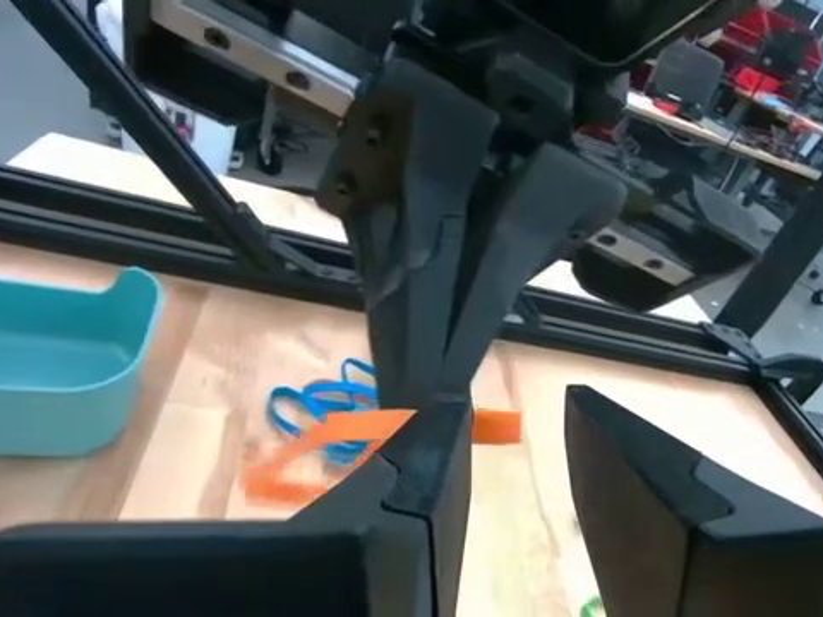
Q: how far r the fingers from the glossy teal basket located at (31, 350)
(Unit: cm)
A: 33.0
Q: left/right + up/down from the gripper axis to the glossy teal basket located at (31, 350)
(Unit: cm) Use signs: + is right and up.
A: -26.0, -7.5
